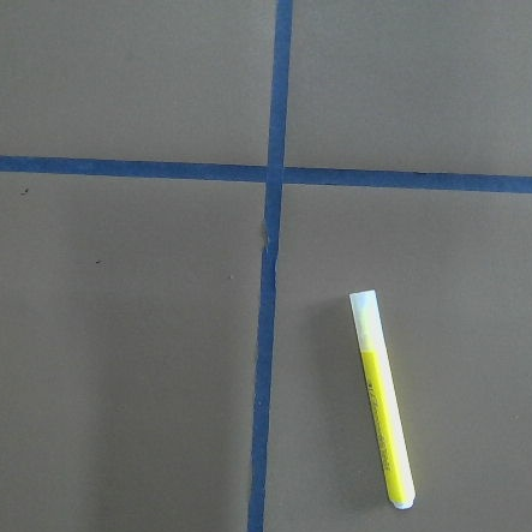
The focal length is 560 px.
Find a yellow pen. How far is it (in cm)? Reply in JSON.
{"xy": [400, 485], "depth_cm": 33.7}
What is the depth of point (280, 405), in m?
0.349
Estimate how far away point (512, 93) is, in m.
0.338
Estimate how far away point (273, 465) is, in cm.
35.0
